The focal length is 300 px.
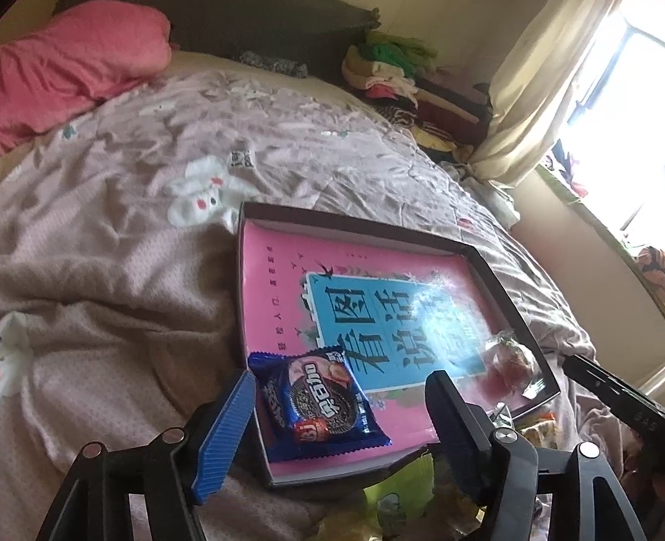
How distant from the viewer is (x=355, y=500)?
0.395 ft

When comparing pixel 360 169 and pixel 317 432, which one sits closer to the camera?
pixel 317 432

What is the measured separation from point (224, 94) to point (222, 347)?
26.35 inches

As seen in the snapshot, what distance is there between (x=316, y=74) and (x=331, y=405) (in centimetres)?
199.4

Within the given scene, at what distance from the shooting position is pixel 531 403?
22.9 centimetres

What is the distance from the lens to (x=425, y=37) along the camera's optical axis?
1676 mm

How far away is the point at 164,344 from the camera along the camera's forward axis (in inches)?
6.53

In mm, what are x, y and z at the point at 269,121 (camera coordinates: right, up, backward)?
(-128, 300, -554)

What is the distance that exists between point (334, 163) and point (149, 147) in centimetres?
31.0

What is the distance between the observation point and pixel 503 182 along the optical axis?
148.1 cm

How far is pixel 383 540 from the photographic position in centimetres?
13.1

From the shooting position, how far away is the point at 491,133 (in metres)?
1.574

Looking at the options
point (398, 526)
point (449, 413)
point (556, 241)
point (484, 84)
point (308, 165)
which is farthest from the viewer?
point (484, 84)

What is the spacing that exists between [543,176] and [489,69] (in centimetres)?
94.2

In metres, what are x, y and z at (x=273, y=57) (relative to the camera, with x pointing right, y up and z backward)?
(-0.359, 1.289, -1.492)

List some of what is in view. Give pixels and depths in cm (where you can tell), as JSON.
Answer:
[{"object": "shallow dark box", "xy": [487, 276], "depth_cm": 35.7}, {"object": "pink duvet", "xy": [53, 70]}, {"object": "clear-wrapped red snack", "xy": [510, 362]}, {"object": "blue Oreo packet", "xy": [317, 401], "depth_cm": 16.1}]

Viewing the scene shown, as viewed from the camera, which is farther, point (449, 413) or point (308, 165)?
point (308, 165)

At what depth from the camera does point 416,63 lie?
1478 mm
